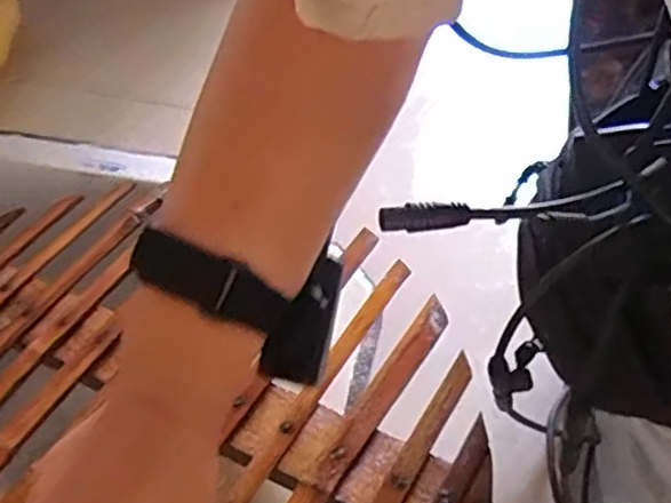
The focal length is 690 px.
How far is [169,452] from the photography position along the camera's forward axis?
299mm

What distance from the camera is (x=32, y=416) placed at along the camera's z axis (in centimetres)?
40.9

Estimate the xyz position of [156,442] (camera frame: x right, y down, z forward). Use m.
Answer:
(-0.079, 0.085, 0.299)

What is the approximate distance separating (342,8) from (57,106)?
1.599ft

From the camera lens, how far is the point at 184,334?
11.76 inches

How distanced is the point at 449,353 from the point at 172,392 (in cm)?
22.6

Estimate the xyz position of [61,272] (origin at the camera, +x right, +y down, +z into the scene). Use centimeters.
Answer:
(-19.8, 1.7, 49.8)

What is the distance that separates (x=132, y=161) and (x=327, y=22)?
0.354m

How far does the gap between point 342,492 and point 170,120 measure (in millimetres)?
423

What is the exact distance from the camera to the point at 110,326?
0.454m

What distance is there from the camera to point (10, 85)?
26.93 inches

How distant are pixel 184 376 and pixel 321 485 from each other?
102 millimetres

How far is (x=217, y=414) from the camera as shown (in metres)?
0.311

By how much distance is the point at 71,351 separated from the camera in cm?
44.8

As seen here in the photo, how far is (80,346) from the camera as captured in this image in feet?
1.472

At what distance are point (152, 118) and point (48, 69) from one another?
157 millimetres

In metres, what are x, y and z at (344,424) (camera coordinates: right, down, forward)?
(0.005, 0.098, 0.380)

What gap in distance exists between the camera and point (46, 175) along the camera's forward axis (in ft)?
1.934
